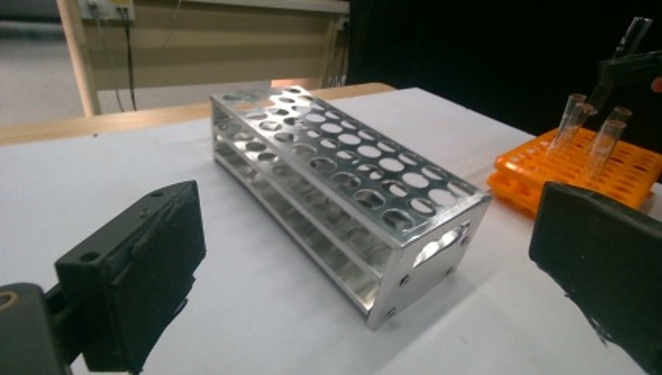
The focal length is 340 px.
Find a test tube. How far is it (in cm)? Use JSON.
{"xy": [605, 141], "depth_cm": 29.4}
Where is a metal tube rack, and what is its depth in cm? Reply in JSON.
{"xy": [380, 214], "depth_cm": 19.8}
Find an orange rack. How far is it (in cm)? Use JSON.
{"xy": [526, 167], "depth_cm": 34.7}
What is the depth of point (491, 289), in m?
0.262
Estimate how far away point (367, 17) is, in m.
1.457
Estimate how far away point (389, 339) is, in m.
0.212
